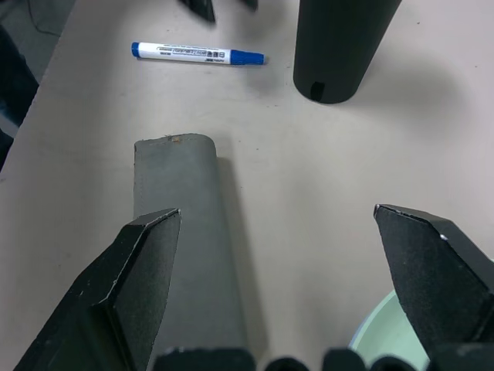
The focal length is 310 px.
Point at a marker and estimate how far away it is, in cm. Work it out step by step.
Position in the image: (168, 52)
Endpoints: (131, 49), (266, 59)
Apparent size = sqrt((266 - 131)**2 + (59 - 49)**2) = 135 px
Real size ~ 10.3 cm
Depth = focal length * real size / apparent size = 310 * 10.3 / 135 = 23.7 cm
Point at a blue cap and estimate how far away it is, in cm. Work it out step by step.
Position in the image: (239, 57)
Endpoints: (230, 57), (264, 57)
Apparent size = 264 - 230 = 34 px
Real size ~ 2.6 cm
Depth = focal length * real size / apparent size = 310 * 2.6 / 34 = 23.7 cm
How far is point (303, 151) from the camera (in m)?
0.200
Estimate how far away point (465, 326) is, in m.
0.061
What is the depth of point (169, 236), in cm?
9.2
